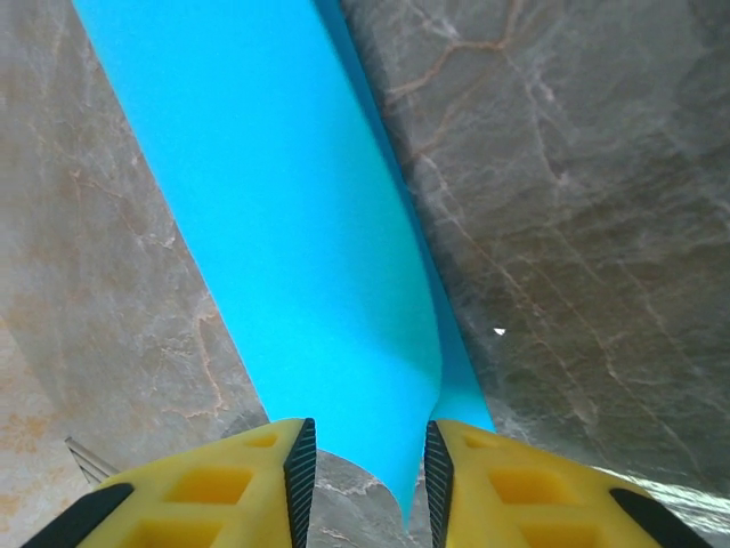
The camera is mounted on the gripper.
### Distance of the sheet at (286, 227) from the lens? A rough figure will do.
12 cm.

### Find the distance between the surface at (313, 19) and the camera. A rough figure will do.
9 cm.

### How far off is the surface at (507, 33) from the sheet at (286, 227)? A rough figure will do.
7 cm.

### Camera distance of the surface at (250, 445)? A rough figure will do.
8 cm.

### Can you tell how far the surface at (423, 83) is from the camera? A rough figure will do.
8 cm.

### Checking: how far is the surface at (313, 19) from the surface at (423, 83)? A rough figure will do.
3 cm.

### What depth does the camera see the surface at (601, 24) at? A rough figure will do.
6 cm.

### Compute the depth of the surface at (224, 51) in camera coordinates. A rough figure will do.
11 cm.

